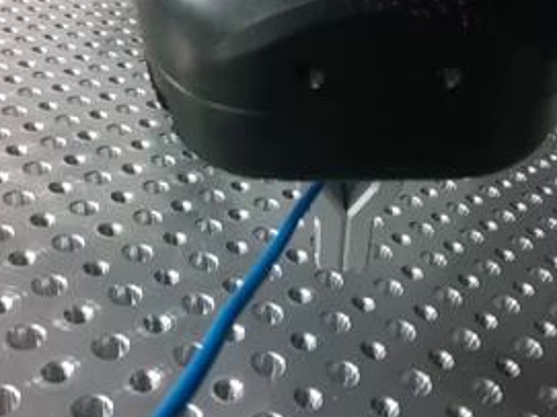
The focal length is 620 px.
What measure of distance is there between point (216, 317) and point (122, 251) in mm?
39

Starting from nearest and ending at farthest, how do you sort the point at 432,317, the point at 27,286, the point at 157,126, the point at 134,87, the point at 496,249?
the point at 27,286, the point at 432,317, the point at 496,249, the point at 157,126, the point at 134,87

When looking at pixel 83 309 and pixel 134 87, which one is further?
pixel 134 87

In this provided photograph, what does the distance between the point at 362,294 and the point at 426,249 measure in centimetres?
4.2

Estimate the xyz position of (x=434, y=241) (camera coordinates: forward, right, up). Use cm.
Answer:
(23.1, 5.8, -1.2)

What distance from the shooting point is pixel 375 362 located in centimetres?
17.0

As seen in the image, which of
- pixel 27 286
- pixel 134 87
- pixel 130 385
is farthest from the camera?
pixel 134 87

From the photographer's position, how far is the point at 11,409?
0.136 metres

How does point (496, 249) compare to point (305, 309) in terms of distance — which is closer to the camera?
point (305, 309)

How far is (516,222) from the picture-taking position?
25.5 cm

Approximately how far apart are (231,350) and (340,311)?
3.9 cm

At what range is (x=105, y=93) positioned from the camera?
0.929 ft

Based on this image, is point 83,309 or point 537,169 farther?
point 537,169

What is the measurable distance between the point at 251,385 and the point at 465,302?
83mm

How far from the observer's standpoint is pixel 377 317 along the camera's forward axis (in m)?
0.186

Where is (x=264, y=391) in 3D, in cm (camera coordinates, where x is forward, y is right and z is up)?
(15.3, -0.4, -4.5)

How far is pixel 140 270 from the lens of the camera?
0.602 feet

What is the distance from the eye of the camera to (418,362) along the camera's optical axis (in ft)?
0.567

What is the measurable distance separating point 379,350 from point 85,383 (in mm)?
79

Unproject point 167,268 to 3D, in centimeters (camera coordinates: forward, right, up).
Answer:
(18.7, -3.3, -1.8)

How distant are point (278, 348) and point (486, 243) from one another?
107 millimetres

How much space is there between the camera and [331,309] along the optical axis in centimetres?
18.5

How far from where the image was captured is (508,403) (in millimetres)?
166
